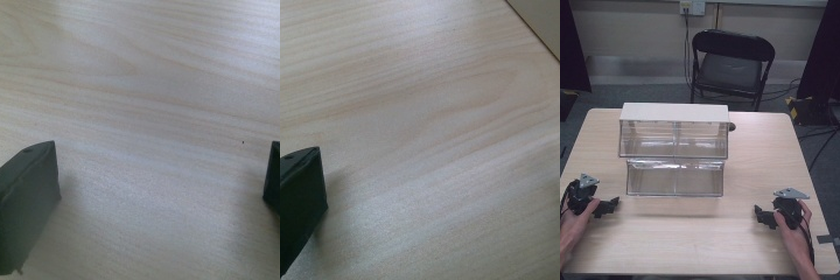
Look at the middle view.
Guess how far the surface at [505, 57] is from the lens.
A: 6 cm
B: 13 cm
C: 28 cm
B: 13 cm
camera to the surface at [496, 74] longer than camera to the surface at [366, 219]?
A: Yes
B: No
A: Yes
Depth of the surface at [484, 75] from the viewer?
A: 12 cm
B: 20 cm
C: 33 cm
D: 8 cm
A: 12 cm
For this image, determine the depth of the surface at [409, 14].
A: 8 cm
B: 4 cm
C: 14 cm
C: 14 cm
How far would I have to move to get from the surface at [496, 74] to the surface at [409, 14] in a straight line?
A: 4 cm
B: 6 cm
B: 6 cm
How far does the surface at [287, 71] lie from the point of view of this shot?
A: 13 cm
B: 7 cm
A: 13 cm
